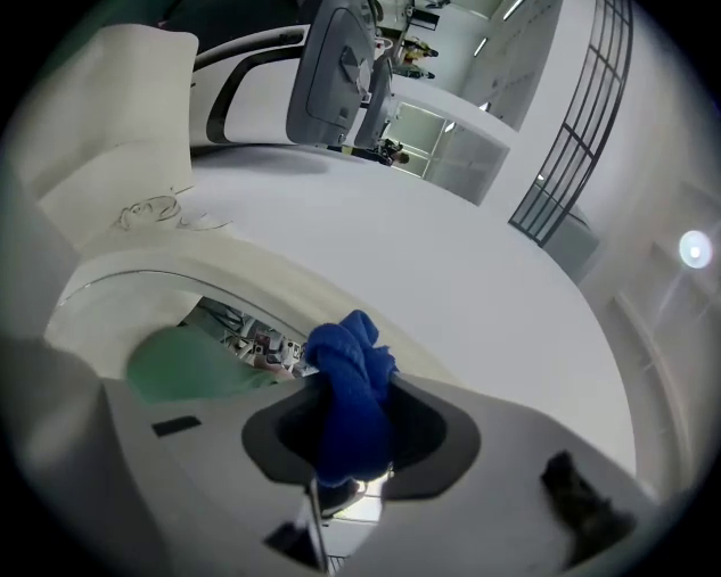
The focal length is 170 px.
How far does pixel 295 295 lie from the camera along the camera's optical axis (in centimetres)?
14.2

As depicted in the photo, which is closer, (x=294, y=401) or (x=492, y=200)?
(x=294, y=401)

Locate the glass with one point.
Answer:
(212, 344)

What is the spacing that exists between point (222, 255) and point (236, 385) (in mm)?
517

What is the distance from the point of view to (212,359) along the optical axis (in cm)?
46.3

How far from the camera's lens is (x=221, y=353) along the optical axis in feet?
1.726

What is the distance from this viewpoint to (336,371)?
90 millimetres

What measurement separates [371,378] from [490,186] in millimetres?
2387

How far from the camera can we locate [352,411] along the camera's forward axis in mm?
79

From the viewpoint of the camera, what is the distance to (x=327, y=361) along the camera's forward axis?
9.4cm

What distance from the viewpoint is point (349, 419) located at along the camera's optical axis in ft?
0.254

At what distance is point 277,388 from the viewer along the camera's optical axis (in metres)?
0.074

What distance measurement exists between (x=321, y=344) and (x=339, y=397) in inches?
1.25

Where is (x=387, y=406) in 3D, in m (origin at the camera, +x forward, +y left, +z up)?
(0.087, -0.016, -0.068)

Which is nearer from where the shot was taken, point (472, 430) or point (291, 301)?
point (472, 430)

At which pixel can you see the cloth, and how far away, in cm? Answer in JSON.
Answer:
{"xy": [351, 379], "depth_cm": 8.8}

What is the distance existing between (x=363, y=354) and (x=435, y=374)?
68 mm

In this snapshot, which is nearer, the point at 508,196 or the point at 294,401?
the point at 294,401

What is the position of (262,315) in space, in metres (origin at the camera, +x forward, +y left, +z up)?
(0.159, 0.098, -0.027)
